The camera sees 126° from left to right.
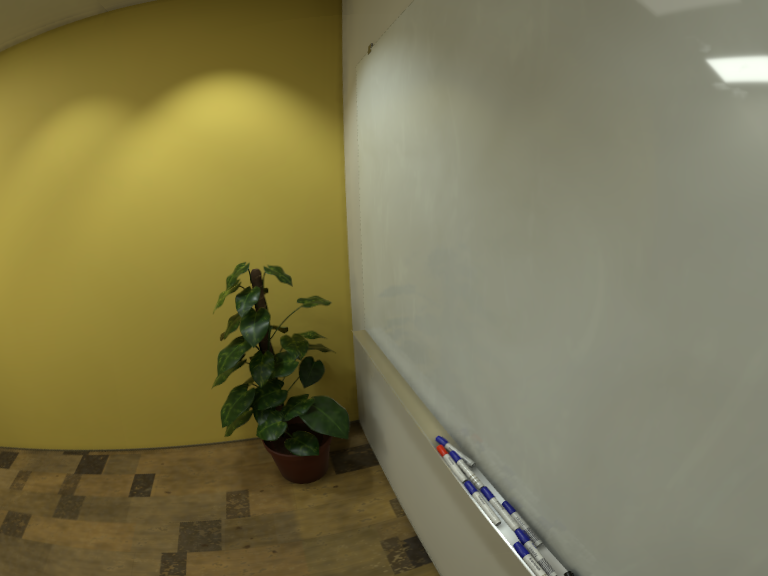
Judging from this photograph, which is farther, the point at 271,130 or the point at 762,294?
the point at 271,130

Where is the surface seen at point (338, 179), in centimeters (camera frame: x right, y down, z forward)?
(-22.9, -54.6, 168.9)

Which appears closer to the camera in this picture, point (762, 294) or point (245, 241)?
point (762, 294)

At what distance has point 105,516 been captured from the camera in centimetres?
111.2

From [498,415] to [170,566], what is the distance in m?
1.527

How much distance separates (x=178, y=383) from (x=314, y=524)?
104.8cm

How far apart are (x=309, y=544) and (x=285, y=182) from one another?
1687 mm

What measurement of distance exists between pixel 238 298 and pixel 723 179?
1471 mm

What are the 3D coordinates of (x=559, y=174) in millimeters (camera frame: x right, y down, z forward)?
(256, -166, 447)

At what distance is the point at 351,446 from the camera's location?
187.7cm

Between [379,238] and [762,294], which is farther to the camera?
[379,238]

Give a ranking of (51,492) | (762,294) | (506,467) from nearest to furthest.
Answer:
(762,294) < (506,467) < (51,492)

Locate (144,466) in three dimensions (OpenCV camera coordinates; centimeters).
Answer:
(-141.4, 105.4, 153.3)

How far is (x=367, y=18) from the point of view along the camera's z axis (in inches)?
43.58

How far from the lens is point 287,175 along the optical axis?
160.0 centimetres

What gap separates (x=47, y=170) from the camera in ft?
3.690

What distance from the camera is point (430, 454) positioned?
3.464 ft

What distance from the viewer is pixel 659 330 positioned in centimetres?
32.0

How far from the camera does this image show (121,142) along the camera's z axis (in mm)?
1260

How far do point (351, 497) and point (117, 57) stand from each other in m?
2.512

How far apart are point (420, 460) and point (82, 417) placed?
202.4 centimetres

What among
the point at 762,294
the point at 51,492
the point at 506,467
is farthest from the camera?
the point at 51,492

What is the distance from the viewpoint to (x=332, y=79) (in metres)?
1.534
